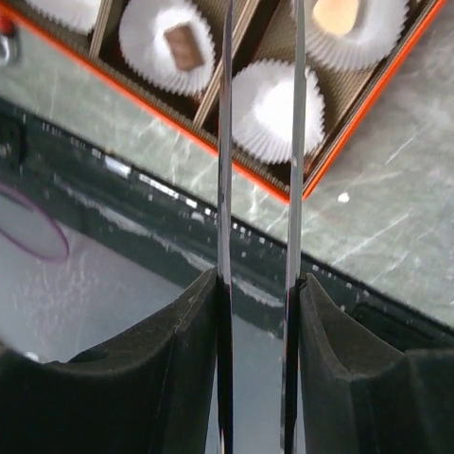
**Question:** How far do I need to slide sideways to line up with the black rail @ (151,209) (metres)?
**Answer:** My estimate is 0.131 metres left.

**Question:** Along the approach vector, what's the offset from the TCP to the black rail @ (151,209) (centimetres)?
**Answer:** Around 22.2 centimetres to go.

